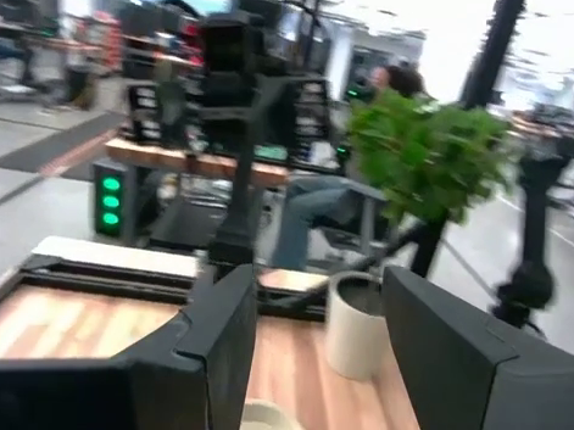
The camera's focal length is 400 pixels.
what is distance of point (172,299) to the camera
In this image, the depth of point (172,299) is roughly 0.76 meters.

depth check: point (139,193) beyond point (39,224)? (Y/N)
N.

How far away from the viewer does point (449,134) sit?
In camera coordinates, point (449,134) has a depth of 0.49 meters.

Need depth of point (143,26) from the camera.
Measured from the camera, point (143,26) is 5.43 meters away.

